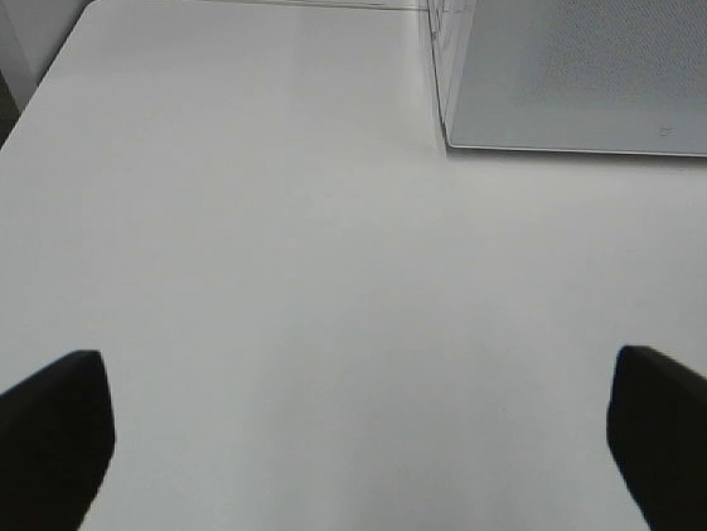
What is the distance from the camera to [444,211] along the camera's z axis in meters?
0.480

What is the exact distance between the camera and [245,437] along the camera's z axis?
35.9 centimetres

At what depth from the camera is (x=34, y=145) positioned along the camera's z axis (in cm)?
52.1

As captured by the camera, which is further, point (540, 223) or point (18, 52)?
point (18, 52)

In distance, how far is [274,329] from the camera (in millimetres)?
407

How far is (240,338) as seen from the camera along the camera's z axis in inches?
15.82

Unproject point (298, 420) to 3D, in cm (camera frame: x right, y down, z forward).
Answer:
(-3.2, 8.9, 36.7)

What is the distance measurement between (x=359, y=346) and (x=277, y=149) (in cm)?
20.6

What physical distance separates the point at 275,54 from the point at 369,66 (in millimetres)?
96

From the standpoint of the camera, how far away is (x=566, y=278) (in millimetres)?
439

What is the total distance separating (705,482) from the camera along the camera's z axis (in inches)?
3.71

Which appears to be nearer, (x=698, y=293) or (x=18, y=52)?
(x=698, y=293)

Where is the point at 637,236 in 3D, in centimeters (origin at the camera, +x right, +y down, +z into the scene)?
(21.2, -2.2, 46.5)

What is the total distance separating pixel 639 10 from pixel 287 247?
29.1 cm

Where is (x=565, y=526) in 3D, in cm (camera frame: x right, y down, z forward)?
(11.0, 13.5, 33.3)

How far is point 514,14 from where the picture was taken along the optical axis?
0.412m

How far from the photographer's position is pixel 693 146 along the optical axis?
502 millimetres

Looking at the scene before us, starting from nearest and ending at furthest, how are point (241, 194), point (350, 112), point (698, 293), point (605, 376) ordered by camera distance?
point (605, 376)
point (698, 293)
point (241, 194)
point (350, 112)

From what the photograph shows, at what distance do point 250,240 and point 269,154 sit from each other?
97 mm

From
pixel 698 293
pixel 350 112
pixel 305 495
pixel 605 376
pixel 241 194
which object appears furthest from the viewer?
pixel 350 112

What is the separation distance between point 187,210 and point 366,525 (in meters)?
0.264

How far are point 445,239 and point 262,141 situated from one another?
183 mm

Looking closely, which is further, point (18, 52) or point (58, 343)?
point (18, 52)
